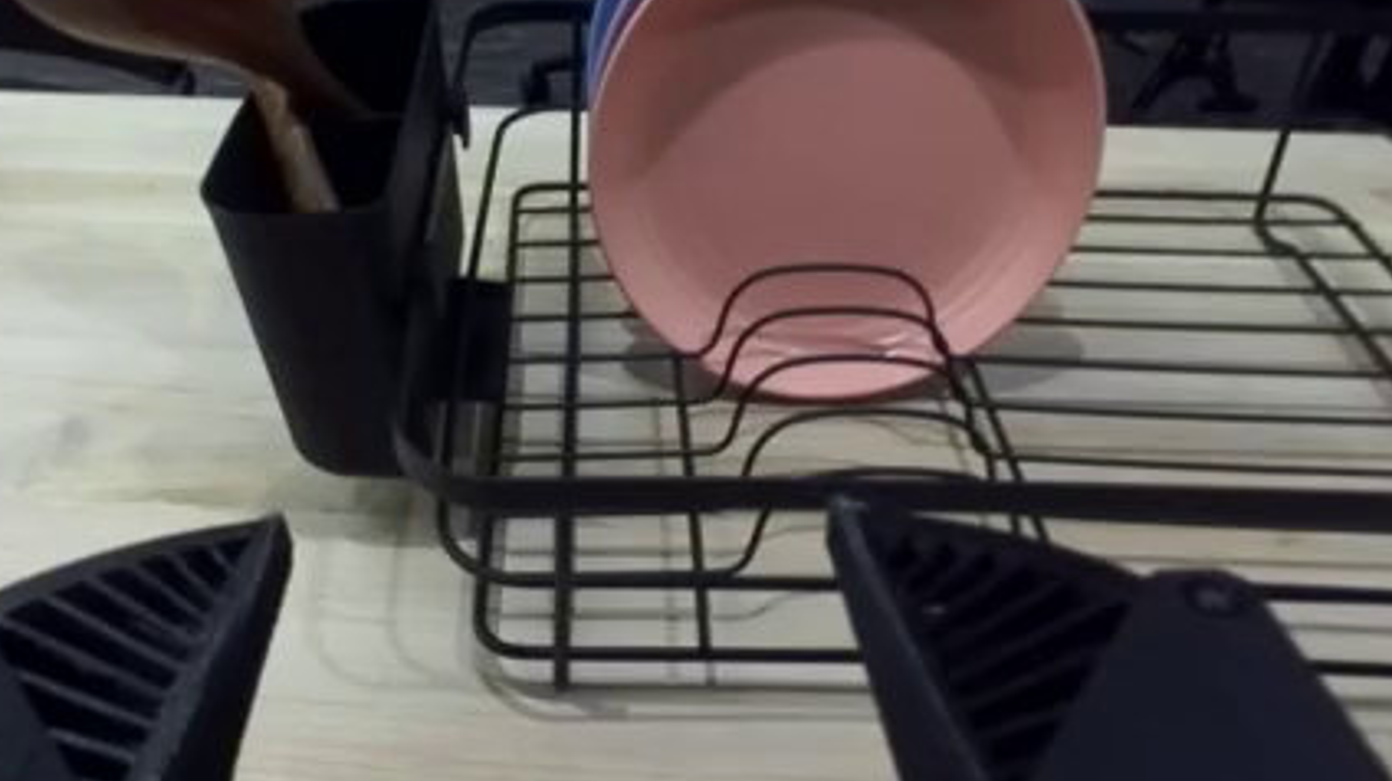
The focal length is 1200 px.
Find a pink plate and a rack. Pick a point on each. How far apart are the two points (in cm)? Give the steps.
Pink plate: at (851, 90), depth: about 41.8 cm
Rack: at (1245, 408), depth: about 45.1 cm
Offset across the image: about 19.2 cm
Depth offset = 45.1 - 41.8 = 3.3 cm
Straight-line distance = sqrt(offset across the image^2 + depth offset^2) = sqrt(19.2^2 + 3.3^2) = 19.5 cm
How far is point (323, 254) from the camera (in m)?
0.315
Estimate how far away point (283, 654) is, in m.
0.361
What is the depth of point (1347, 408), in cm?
45.0
